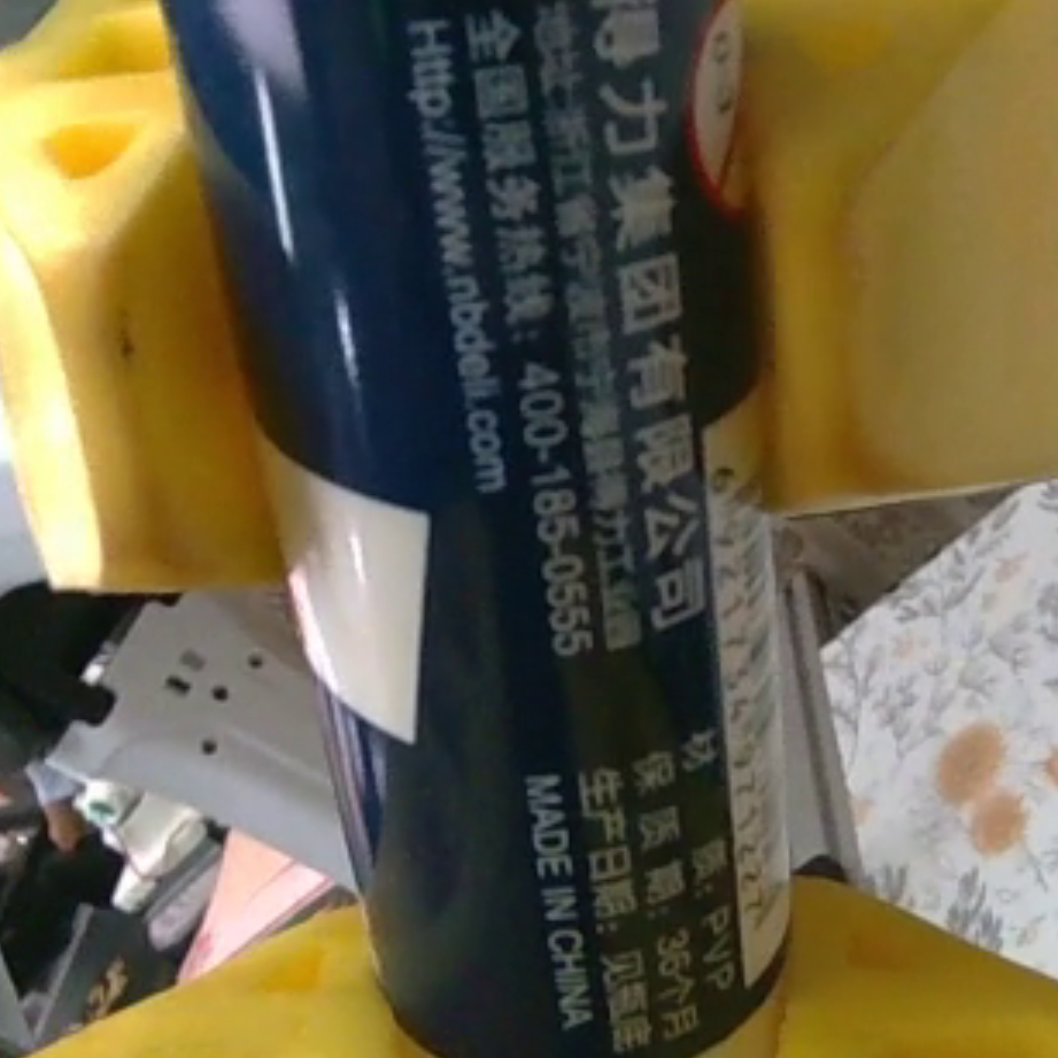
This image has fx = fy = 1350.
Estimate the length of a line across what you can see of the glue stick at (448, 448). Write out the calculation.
Real size ≈ 2.2 cm
Endpoints: (270, 469), (756, 412)
Apparent size = √((756 − 270)² + (469 − 412)²) = 489 px
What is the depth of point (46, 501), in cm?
6.7
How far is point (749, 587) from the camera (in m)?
0.065
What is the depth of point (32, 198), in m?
0.062
